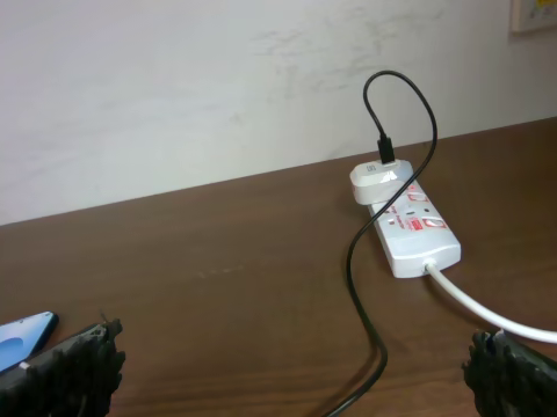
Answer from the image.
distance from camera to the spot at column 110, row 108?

58.3 cm, roughly.

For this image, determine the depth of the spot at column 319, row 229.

Maybe 44.5 cm.

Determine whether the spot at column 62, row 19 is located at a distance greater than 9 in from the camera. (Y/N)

Y

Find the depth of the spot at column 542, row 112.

57.0 cm.

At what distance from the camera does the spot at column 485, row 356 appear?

The camera is 8.9 cm from the spot at column 485, row 356.

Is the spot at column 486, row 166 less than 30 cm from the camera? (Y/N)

N

